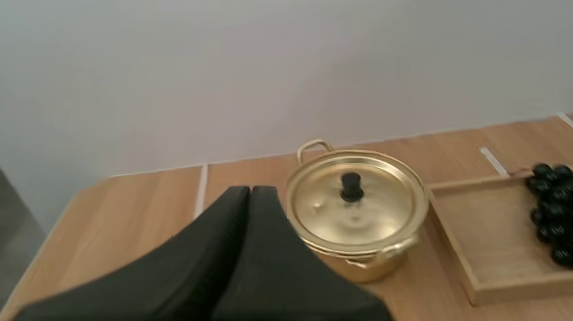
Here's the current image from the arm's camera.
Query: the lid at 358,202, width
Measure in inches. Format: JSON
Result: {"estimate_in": 6.3}
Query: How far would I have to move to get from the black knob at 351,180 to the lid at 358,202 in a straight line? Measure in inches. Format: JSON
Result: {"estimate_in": 1.0}
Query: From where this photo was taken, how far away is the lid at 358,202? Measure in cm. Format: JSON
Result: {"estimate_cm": 44.5}
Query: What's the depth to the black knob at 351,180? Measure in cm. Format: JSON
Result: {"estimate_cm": 44.3}
